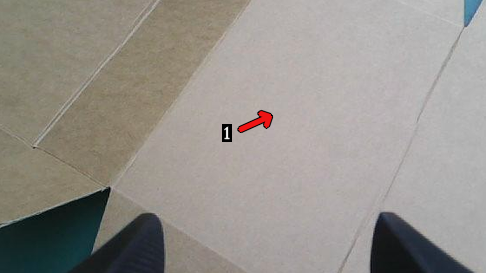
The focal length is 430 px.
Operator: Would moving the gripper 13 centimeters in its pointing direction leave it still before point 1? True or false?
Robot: True.
